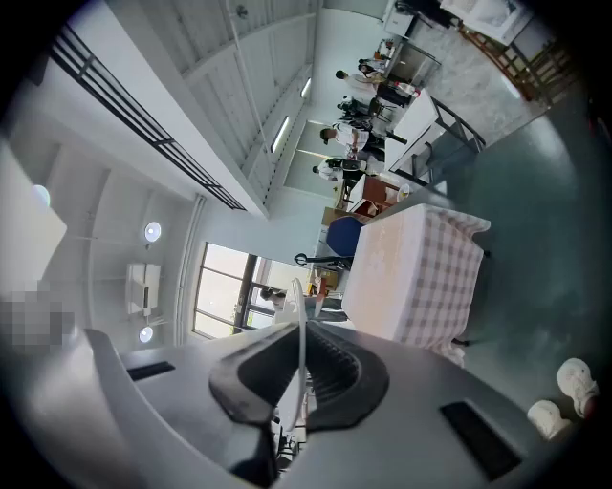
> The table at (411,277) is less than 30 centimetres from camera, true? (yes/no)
No.
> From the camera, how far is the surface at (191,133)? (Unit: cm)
101
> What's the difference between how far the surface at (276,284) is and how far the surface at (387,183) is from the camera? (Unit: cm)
257
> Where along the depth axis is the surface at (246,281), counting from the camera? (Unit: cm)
426
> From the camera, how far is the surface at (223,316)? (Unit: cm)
413
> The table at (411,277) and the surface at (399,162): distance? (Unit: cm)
113
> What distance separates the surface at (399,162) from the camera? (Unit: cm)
102
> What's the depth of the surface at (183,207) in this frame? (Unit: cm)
364
